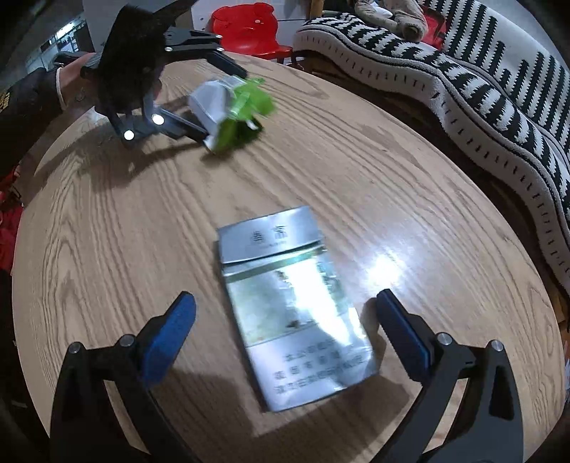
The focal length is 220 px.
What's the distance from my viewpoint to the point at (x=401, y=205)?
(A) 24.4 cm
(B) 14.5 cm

B

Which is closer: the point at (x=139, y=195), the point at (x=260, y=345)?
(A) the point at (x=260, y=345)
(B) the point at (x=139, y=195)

A

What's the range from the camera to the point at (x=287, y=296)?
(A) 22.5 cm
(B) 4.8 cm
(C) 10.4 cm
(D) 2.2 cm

C

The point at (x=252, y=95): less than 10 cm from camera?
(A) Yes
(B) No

B

